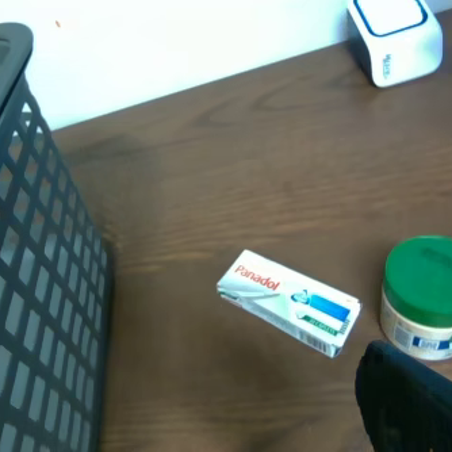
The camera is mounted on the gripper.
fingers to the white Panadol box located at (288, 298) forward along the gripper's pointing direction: 0.246 m.
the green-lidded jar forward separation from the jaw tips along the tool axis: 0.183 m.
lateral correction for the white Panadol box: Right by 0.107 m.
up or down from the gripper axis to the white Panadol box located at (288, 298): Down.
